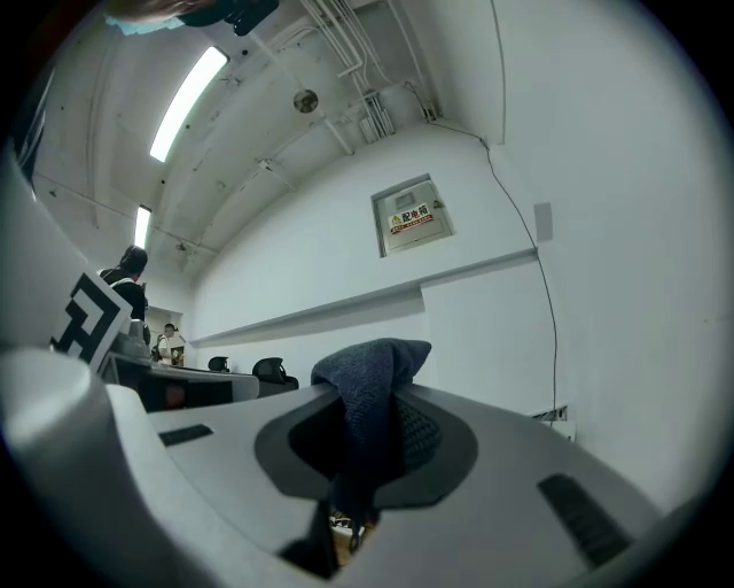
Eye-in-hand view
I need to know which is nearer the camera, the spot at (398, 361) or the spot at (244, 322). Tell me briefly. The spot at (398, 361) is nearer.
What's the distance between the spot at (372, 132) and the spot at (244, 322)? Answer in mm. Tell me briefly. It comes to 2459 millimeters.
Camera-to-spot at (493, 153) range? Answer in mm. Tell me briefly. Around 775 millimeters.
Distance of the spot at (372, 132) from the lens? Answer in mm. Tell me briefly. Maybe 1416 millimeters.
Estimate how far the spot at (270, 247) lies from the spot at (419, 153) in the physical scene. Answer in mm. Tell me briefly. 1791 millimeters or so.
